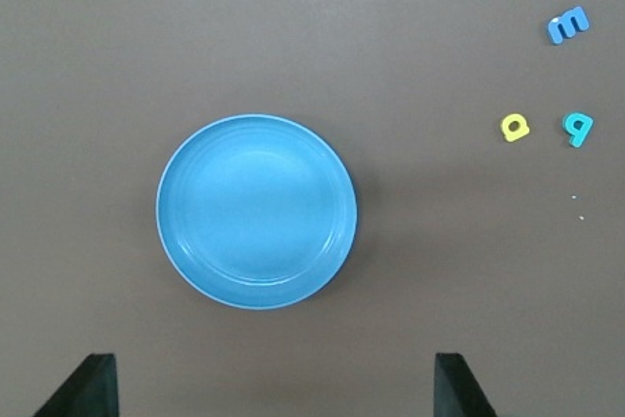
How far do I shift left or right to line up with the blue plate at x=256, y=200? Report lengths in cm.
Measured left/right from the fingertips, the blue plate at x=256, y=200 sits 4.6cm to the left.
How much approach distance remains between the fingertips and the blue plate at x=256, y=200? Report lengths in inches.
Only counting the approach direction, the blue plate at x=256, y=200 is forward of the fingertip plane by 15.0in.
